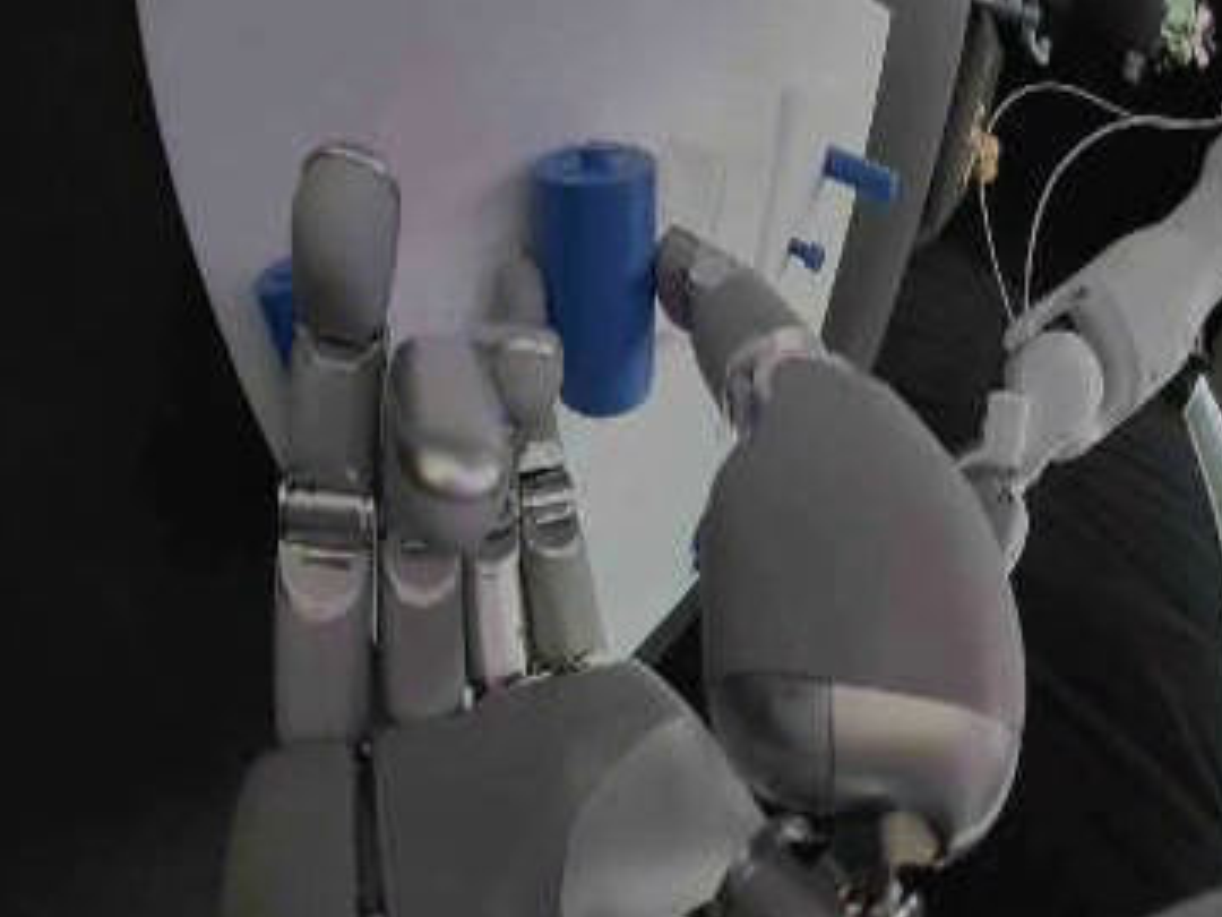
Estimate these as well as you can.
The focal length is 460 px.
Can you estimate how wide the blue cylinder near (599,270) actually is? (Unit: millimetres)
30
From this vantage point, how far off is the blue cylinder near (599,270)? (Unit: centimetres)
11.2
